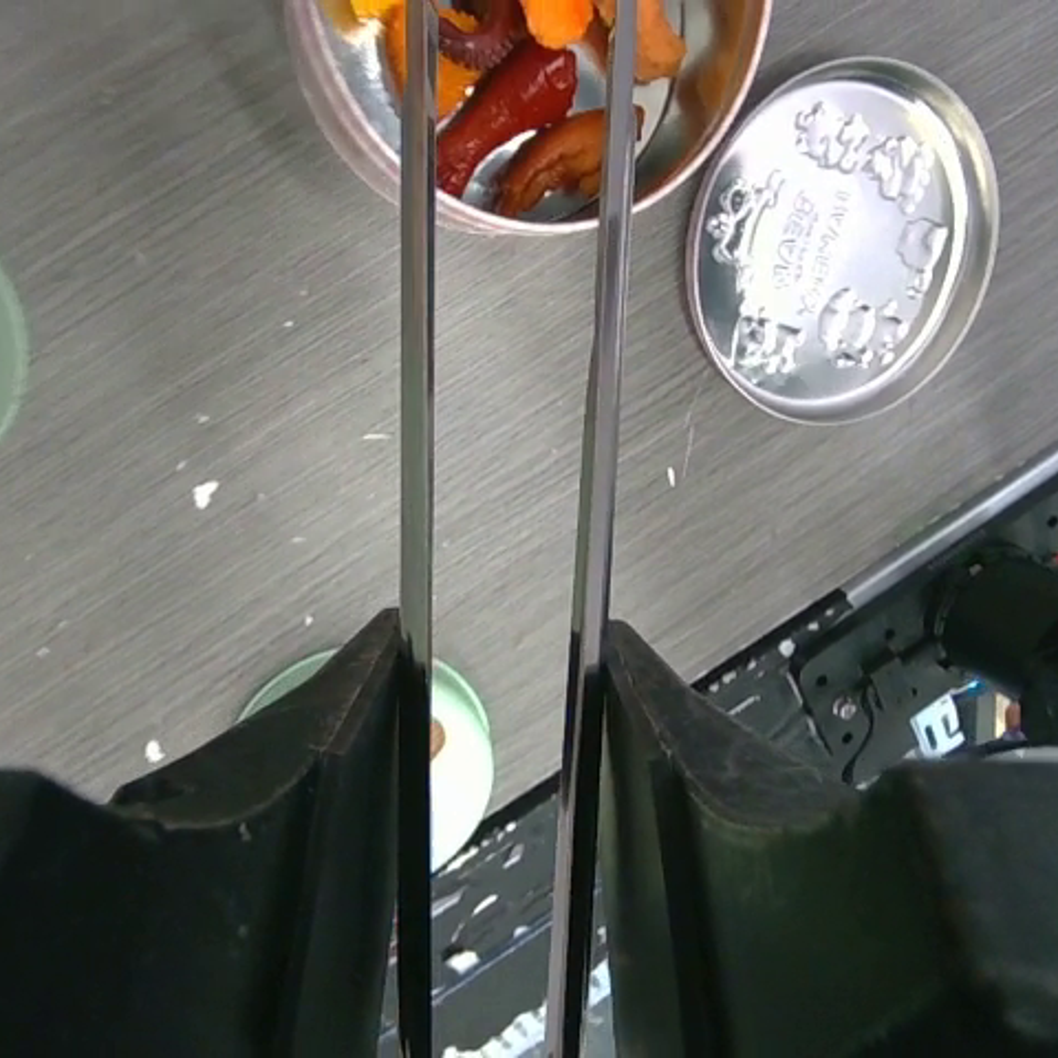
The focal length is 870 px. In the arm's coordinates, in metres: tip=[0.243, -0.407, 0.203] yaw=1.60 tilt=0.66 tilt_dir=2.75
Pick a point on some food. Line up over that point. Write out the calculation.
Food: pixel (560, 159)
Going straight down, the gripper lands at: (348, 441)
Error right in the image ≈ 0.069 m
Error up in the image ≈ 0.096 m
Image right, in the arm's axes = (cos(yaw), sin(yaw)) = (cos(1.60), sin(1.60)) = (-0.029, 1.000)
Image up, in the arm's axes = (-sin(yaw), cos(yaw)) = (-1.000, -0.029)
Move = error right × image right + error up × image up = 0.069 × (-0.029, 1.000) + 0.096 × (-1.000, -0.029) = (-0.098, 0.066) m
New position = tip + move = (0.243, -0.407) + (-0.098, 0.066) = (0.145, -0.341) m
Length of the move = √((-0.098)² + 0.066²) = 0.118 m
Lined up to begin with (within 0.02 m)? 0.118 ≥ 0.02, so no
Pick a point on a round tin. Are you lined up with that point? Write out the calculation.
Round tin: pixel (845, 225)
Going straight down, the gripper lands at: (348, 441)
Error right in the image ≈ 0.200 m
Error up in the image ≈ 0.082 m
Image right, in the arm's axes = (cos(yaw), sin(yaw)) = (cos(1.60), sin(1.60)) = (-0.029, 1.000)
Image up, in the arm's axes = (-sin(yaw), cos(yaw)) = (-1.000, -0.029)
Move = error right × image right + error up × image up = 0.200 × (-0.029, 1.000) + 0.082 × (-1.000, -0.029) = (-0.088, 0.198) m
New position = tip + move = (0.243, -0.407) + (-0.088, 0.198) = (0.155, -0.209) m
Length of the move = √((-0.088)² + 0.198²) = 0.217 m
Lined up (within 0.02 m)? 0.217 ≥ 0.02, so no
